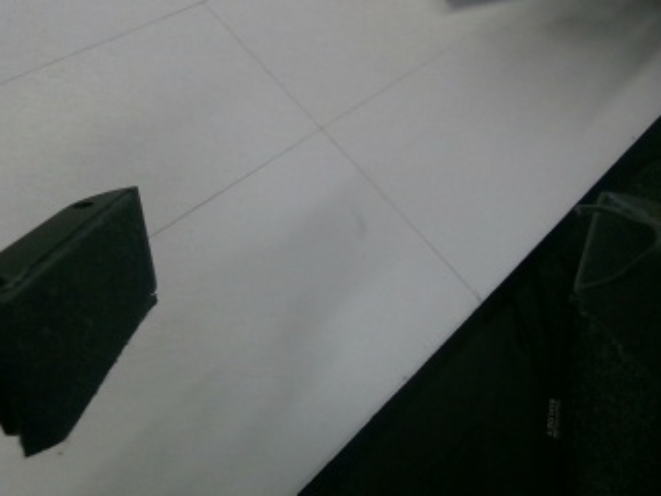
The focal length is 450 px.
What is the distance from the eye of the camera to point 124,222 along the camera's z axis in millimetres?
82

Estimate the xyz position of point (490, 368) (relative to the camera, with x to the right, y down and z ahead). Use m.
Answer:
(0.066, 0.050, 0.184)

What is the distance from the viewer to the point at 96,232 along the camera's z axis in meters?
0.07

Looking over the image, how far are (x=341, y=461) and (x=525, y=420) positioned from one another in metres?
0.08

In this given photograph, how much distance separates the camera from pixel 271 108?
0.682 ft

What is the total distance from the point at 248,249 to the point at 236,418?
64 mm

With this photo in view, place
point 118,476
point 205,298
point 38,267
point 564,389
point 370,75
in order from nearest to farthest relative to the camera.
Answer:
point 38,267
point 118,476
point 205,298
point 564,389
point 370,75

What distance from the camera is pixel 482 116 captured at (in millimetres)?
234

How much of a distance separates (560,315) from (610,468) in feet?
0.21

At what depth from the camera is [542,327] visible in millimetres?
197

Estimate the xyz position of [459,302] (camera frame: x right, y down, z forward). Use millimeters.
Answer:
(55, 23, 190)

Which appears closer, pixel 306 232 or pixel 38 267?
pixel 38 267

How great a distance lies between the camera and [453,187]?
21.3 cm

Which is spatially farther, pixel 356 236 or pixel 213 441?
pixel 356 236

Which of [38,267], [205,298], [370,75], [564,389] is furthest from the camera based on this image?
[370,75]

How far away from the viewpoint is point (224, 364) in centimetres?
16.0

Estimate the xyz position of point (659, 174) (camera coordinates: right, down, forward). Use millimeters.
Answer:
(181, -40, 243)

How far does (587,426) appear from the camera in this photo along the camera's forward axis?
0.589ft

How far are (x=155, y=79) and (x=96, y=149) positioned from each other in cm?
4.4

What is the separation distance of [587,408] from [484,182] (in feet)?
0.36

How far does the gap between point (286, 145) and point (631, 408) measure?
0.18 metres

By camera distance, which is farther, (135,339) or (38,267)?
(135,339)

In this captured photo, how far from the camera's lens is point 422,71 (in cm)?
23.8
